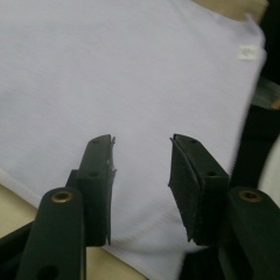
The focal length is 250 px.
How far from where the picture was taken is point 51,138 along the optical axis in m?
0.190

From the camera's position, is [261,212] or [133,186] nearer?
[261,212]

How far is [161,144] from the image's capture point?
22.5 cm

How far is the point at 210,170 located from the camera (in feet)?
0.260

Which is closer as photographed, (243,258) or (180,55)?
(243,258)

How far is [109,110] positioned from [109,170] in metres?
0.149

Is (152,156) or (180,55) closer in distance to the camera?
(152,156)

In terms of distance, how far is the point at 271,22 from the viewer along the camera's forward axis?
489mm

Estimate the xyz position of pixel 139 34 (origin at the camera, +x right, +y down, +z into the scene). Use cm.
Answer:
(-0.1, -12.7, 30.5)

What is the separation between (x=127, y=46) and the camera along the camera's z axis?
28.6 cm

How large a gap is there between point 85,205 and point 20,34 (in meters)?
0.230

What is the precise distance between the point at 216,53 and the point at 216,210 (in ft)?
0.980

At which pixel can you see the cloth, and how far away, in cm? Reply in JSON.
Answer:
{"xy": [46, 75], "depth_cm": 22.2}

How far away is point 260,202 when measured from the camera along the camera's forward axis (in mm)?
71

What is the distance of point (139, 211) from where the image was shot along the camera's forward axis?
18.1 centimetres

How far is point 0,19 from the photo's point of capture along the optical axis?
24.0 cm

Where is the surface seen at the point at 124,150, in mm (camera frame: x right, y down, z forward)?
(-13, 9, 207)

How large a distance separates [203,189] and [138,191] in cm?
11.8
